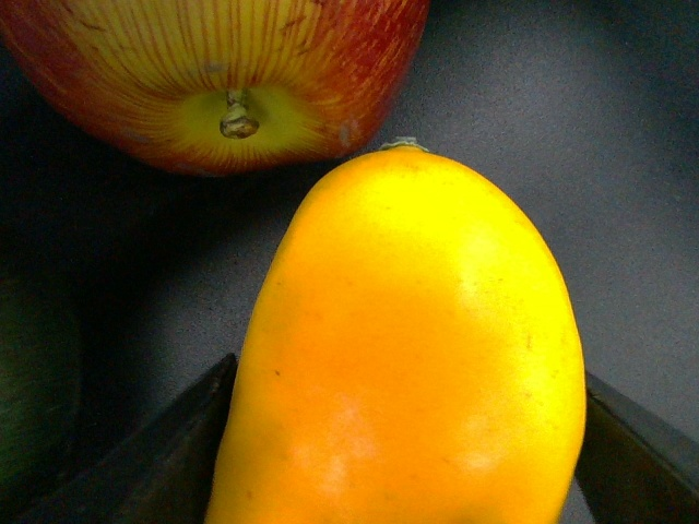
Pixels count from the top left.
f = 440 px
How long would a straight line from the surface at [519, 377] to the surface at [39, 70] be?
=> ~85 mm
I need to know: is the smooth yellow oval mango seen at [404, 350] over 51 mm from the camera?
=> yes
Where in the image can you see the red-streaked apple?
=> [206, 76]
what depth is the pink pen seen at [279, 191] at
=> no pink pen in this image
